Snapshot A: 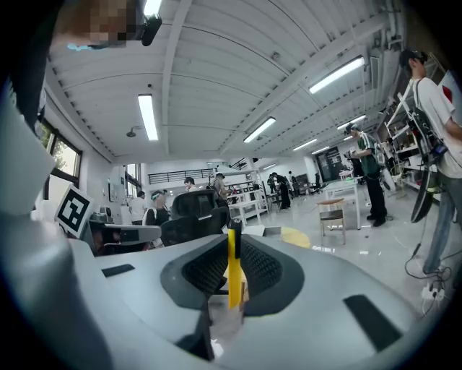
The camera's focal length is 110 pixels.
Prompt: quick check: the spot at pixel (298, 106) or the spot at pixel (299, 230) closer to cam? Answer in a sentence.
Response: Pretty sure it's the spot at pixel (299, 230).

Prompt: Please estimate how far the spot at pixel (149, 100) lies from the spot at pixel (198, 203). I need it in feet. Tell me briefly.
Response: Approximately 5.5 feet.

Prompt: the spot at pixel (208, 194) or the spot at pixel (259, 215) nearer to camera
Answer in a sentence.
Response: The spot at pixel (208, 194) sits closer.

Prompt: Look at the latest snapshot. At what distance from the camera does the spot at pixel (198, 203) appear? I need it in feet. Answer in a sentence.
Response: That's 2.0 feet.

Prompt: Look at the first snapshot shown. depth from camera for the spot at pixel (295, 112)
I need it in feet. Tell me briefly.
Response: Somewhere near 8.5 feet.

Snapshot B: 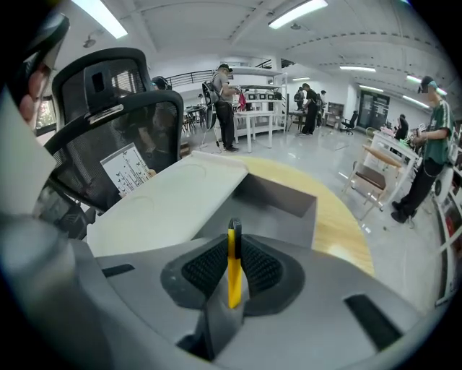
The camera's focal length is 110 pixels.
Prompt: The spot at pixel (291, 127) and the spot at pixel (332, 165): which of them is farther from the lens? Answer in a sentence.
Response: It would be the spot at pixel (291, 127).

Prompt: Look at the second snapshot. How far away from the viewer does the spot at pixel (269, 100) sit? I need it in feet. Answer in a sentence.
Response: I'd estimate 8.6 feet.

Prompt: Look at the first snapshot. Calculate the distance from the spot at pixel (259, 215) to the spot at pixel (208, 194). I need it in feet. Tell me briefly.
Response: Straight line: 8.0 feet.

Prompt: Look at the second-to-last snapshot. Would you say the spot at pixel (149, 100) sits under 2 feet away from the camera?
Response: nope

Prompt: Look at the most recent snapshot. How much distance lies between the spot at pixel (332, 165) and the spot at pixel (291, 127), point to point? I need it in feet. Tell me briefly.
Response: Just about 9.5 feet.

